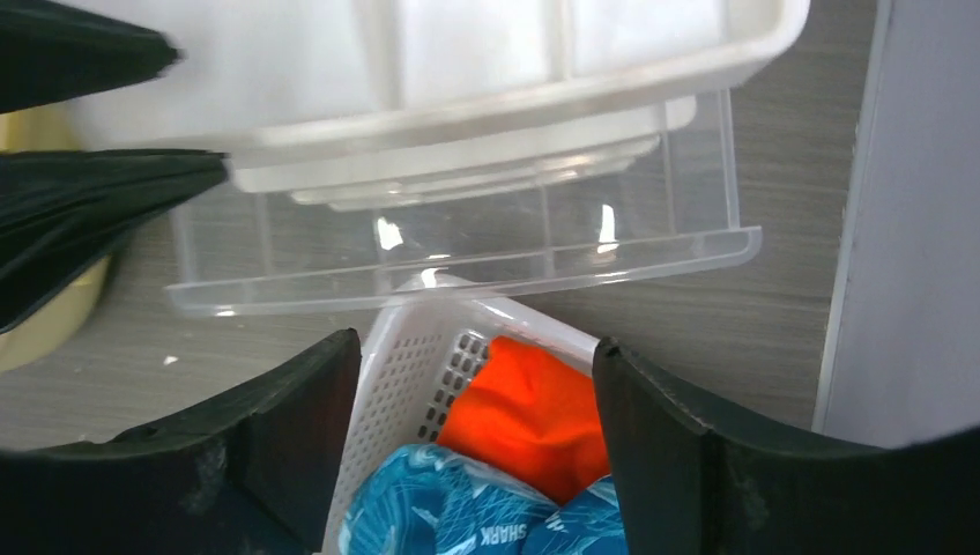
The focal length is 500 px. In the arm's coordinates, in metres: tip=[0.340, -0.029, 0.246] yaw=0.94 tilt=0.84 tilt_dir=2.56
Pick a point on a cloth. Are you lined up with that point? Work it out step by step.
Cloth: at (521, 422)
Where the gripper would land if lowered straight down: (488, 307)
Gap right in the picture ≈ 0.019 m
Gap up in the picture ≈ -0.065 m
Picture right, in the arm's axes = (cos(yaw), sin(yaw)) = (cos(0.94), sin(0.94)) = (0.590, 0.808)
Picture up, in the arm's axes = (-sin(yaw), cos(yaw)) = (-0.808, 0.590)
Move = gap right * picture right + gap up * picture up = 0.019 * (0.590, 0.808) + (-0.065) * (-0.808, 0.590) = (0.064, -0.023) m
Goal = tip + move = (0.340, -0.029) + (0.064, -0.023) = (0.404, -0.052) m
Distance to move = sqrt(0.064^2 + (-0.023)^2) = 0.068 m
Lined up (within 0.02 m)? 0.068 >= 0.02, so no
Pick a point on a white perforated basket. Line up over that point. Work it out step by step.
White perforated basket: at (423, 352)
Where the gripper would land if lowered straight down: (488, 307)
Gap right in the picture ≈ -0.048 m
Gap up in the picture ≈ -0.036 m
Picture right, in the arm's axes = (cos(yaw), sin(yaw)) = (cos(0.94), sin(0.94)) = (0.590, 0.808)
Picture up, in the arm's axes = (-sin(yaw), cos(yaw)) = (-0.808, 0.590)
Move = gap right * picture right + gap up * picture up = -0.048 * (0.590, 0.808) + (-0.036) * (-0.808, 0.590) = (0.001, -0.060) m
Goal = tip + move = (0.340, -0.029) + (0.001, -0.060) = (0.341, -0.089) m
Distance to move = sqrt(0.001^2 + (-0.060)^2) = 0.060 m
Lined up before moving (within 0.02 m)? 0.060 >= 0.02, so no
